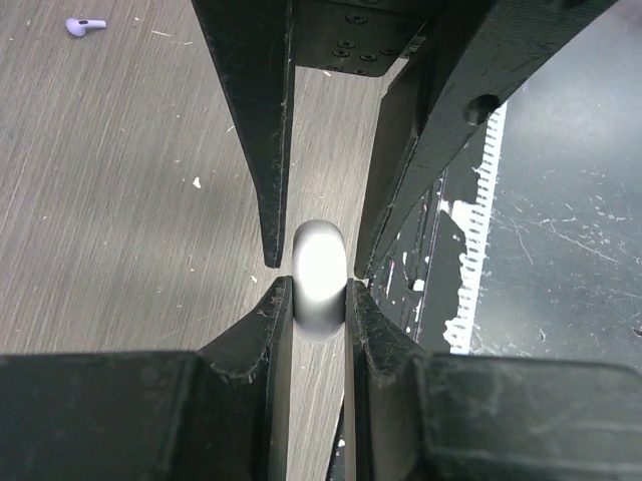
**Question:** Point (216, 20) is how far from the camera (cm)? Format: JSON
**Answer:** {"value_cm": 8.1}

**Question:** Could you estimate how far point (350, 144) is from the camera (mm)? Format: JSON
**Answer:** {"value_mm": 424}

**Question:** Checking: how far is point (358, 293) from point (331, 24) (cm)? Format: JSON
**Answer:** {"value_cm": 8.3}

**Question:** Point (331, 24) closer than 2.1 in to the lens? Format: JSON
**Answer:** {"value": false}

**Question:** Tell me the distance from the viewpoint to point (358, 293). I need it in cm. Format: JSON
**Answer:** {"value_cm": 12.7}

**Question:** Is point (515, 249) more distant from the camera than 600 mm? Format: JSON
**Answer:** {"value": false}

